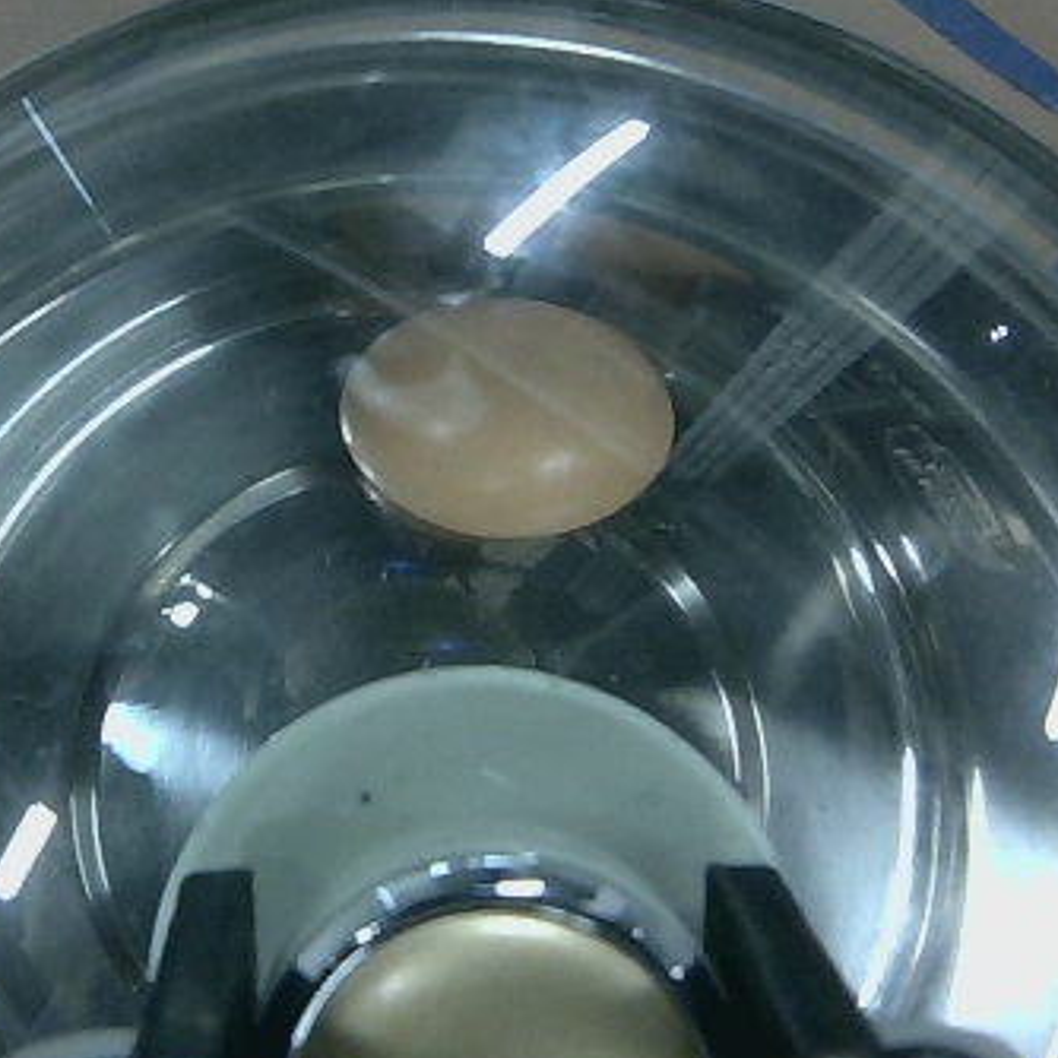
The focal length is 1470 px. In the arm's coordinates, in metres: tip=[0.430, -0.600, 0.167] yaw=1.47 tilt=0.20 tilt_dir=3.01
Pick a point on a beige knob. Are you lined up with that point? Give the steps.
Beige knob: at (498, 1046)
Spot straight below the gripper: (475, 951)
Offset right in the image ≈ 0.000 m
Offset up in the image ≈ -0.001 m
Image right, in the arm's axes = (cos(yaw), sin(yaw)) = (cos(1.47), sin(1.47)) = (0.101, 0.995)
Image up, in the arm's axes = (-sin(yaw), cos(yaw)) = (-0.995, 0.101)
Move = offset right · image right + offset up · image up = 0.000 · (0.101, 0.995) + (-0.001) · (-0.995, 0.101) = (0.001, 0.000) m
Target = tip + move = (0.430, -0.600) + (0.001, 0.000) = (0.431, -0.600) m
Length of the move = √(0.001² + 0.000²) = 0.001 m
Lined up (within 0.02 m)? 0.001 < 0.02, so yes
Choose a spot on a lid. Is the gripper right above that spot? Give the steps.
Lid: at (26, 502)
Spot straight below the gripper: (475, 951)
Offset right in the image ≈ -0.070 m
Offset up in the image ≈ 0.054 m
Image right, in the arm's axes = (cos(yaw), sin(yaw)) = (cos(1.47), sin(1.47)) = (0.101, 0.995)
Image up, in the arm's axes = (-sin(yaw), cos(yaw)) = (-0.995, 0.101)
Move = offset right · image right + offset up · image up = -0.070 · (0.101, 0.995) + 0.054 · (-0.995, 0.101) = (-0.061, -0.064) m
Target = tip + move = (0.430, -0.600) + (-0.061, -0.064) = (0.369, -0.664) m
Length of the move = √((-0.061)² + (-0.064)²) = 0.088 m
Lined up (within 0.02 m)? 0.088 ≥ 0.02, so no
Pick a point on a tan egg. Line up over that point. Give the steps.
Tan egg: at (505, 419)
Spot straight below the gripper: (475, 951)
Offset right in the image ≈ 0.014 m
Offset up in the image ≈ 0.067 m
Image right, in the arm's axes = (cos(yaw), sin(yaw)) = (cos(1.47), sin(1.47)) = (0.101, 0.995)
Image up, in the arm's axes = (-sin(yaw), cos(yaw)) = (-0.995, 0.101)
Move = offset right · image right + offset up · image up = 0.014 · (0.101, 0.995) + 0.067 · (-0.995, 0.101) = (-0.065, 0.021) m
Target = tip + move = (0.430, -0.600) + (-0.065, 0.021) = (0.365, -0.579) m
Length of the move = √((-0.065)² + 0.021²) = 0.068 m
Lined up before moving (within 0.02 m)? 0.068 ≥ 0.02, so no
